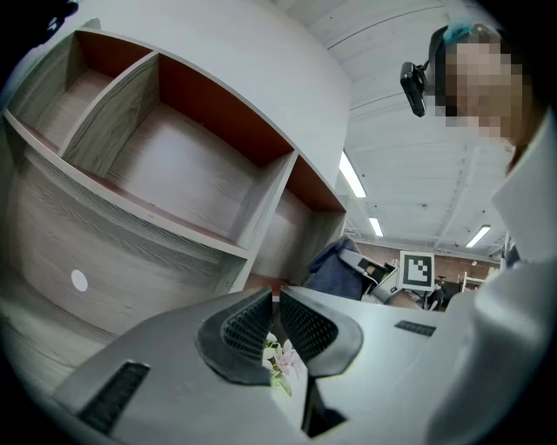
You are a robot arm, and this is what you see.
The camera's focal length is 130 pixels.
The point at (295, 253) sits 0.45 metres from the camera.
Checking the point at (395, 221) against the point at (205, 119), the one with less depth is the point at (205, 119).
Of the point at (370, 184) and the point at (325, 176), nearest the camera position is the point at (325, 176).
The segment joining the point at (295, 253) and the point at (177, 270) has a length of 0.35 metres.
The z-distance from the camera to the point at (279, 274) is 0.41 metres.
The point at (177, 270) appears at a camera distance of 0.23 metres.
